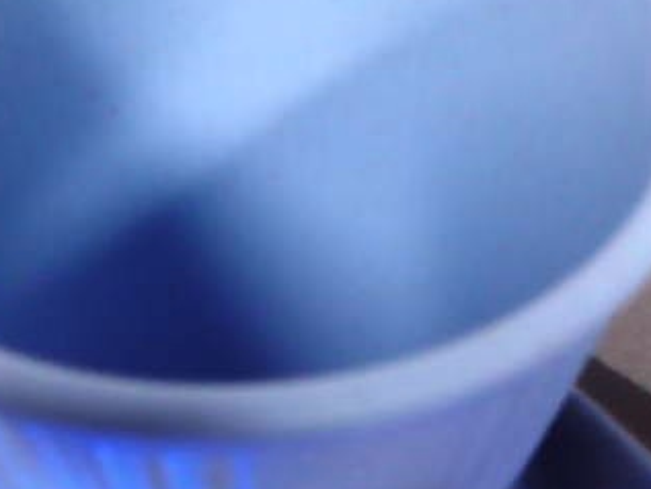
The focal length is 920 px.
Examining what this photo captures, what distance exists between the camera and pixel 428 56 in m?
0.109

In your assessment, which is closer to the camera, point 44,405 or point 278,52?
point 44,405

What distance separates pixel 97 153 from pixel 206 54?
19mm

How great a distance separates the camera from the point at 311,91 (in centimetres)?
11.9

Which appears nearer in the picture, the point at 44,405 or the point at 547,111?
the point at 44,405

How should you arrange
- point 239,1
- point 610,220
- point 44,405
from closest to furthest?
1. point 44,405
2. point 610,220
3. point 239,1

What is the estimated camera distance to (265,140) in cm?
12.5

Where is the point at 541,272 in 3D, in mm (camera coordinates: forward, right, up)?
(98, 22, -3)

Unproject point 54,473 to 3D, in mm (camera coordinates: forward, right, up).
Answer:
(64, -19, -16)

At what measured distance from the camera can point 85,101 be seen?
0.113 metres

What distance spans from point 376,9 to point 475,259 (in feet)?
0.106

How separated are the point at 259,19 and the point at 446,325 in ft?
0.151

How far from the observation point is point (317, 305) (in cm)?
14.0

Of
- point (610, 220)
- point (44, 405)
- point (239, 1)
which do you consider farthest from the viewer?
point (239, 1)

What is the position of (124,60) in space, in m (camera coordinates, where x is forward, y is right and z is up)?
(0.113, -0.025, 0.023)

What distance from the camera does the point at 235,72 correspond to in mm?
119

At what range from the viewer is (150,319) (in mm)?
138

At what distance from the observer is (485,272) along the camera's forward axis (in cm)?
11.2

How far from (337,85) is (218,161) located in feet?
0.068

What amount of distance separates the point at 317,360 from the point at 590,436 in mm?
50

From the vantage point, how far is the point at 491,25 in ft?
0.327

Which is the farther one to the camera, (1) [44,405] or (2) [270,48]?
(2) [270,48]
